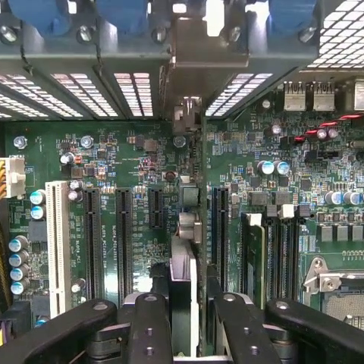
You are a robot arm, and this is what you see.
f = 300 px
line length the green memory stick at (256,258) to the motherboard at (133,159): 0.095 m
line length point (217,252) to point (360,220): 0.099 m
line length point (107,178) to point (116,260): 0.053 m
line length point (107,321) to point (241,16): 0.101 m
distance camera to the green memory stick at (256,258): 0.176 m
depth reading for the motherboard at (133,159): 0.189 m
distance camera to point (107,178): 0.188 m
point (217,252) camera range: 0.192 m
